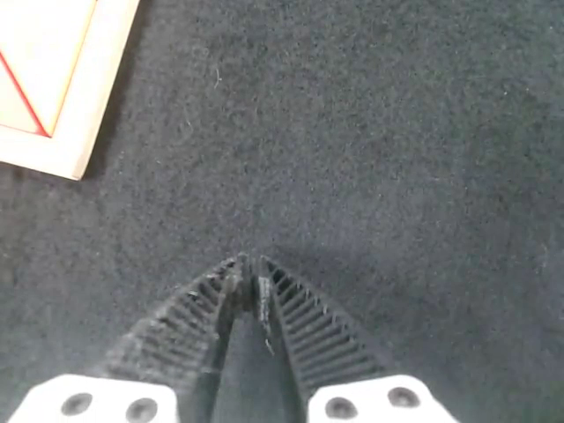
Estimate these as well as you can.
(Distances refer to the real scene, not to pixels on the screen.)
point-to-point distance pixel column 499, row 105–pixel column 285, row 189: 9 cm
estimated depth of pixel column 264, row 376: 15 cm
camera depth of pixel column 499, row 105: 16 cm
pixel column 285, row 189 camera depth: 16 cm
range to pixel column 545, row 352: 15 cm
